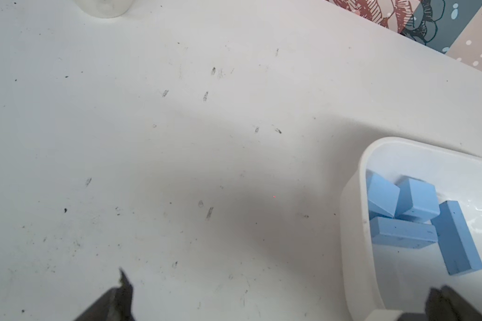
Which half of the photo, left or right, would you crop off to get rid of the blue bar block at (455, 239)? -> right
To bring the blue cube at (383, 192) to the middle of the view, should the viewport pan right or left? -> right
